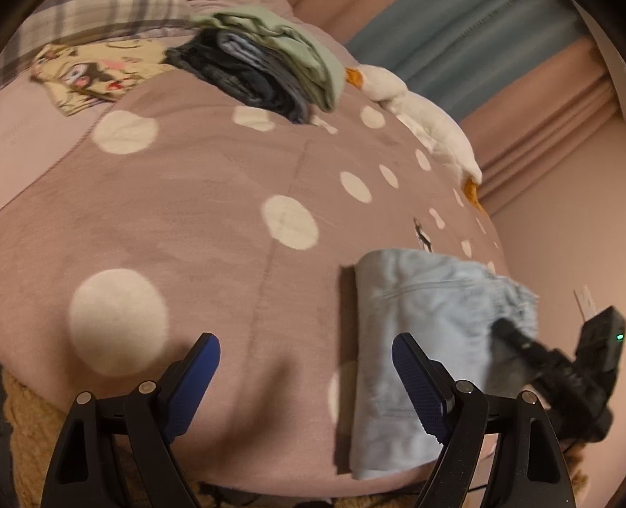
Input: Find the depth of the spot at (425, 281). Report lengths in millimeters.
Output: 192
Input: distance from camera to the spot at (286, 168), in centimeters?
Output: 30.3
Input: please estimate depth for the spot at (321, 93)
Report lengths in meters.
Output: 0.354
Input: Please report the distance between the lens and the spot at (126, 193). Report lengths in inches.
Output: 6.1
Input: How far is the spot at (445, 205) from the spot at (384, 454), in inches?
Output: 27.8
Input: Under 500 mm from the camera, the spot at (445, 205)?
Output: no
